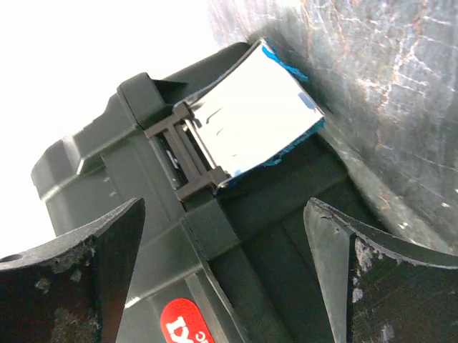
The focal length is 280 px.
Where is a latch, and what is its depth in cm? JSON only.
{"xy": [247, 121], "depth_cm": 18.0}
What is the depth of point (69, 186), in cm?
20.8
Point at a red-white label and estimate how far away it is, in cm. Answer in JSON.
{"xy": [187, 331], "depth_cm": 17.6}
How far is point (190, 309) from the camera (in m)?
0.177
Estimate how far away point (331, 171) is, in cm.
18.4
